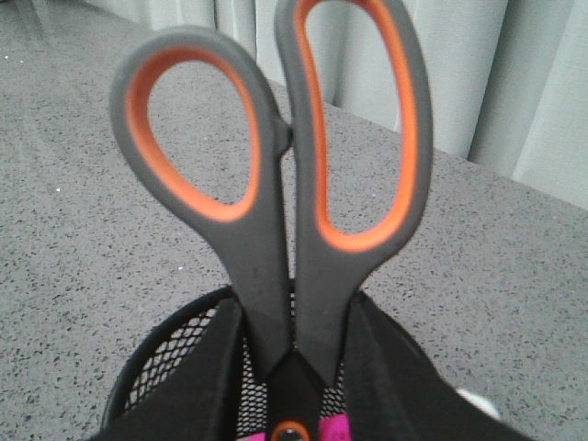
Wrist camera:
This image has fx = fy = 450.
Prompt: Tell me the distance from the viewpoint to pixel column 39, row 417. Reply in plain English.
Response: Pixel column 39, row 417 sits 20.2cm from the camera.

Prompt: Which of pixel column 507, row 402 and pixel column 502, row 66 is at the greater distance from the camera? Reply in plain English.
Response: From the camera's viewpoint, the farther of pixel column 507, row 402 and pixel column 502, row 66 is pixel column 502, row 66.

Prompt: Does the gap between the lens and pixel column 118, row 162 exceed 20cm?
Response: Yes

